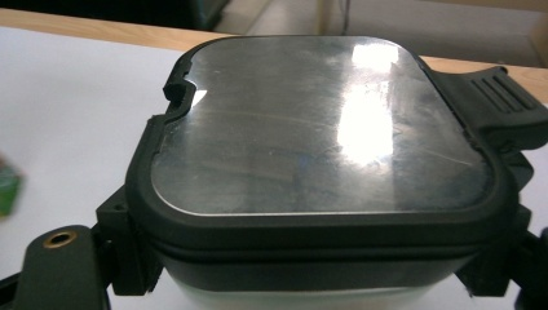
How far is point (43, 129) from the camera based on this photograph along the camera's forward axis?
23.3 cm

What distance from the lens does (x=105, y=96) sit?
0.851 feet

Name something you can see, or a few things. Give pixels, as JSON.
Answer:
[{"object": "black-rimmed clear lid", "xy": [323, 129]}]

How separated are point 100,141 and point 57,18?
31.3cm

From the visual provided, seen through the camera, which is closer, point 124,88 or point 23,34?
point 124,88

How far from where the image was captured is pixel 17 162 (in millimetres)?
211

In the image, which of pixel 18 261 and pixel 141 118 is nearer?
pixel 18 261

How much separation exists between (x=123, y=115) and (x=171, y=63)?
8.3 centimetres

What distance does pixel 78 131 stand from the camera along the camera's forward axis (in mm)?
231

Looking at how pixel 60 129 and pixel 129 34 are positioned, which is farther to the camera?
pixel 129 34

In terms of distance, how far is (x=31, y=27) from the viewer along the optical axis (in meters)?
0.384

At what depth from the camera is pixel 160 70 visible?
285 mm

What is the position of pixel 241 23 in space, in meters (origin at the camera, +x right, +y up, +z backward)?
(-0.201, 0.813, -1.739)

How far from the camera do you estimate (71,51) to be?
12.41 inches

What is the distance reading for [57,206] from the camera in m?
0.185

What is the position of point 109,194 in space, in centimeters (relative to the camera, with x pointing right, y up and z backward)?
(-11.2, -2.7, -19.0)

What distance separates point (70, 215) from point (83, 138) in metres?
0.072

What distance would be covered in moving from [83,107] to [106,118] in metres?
0.030
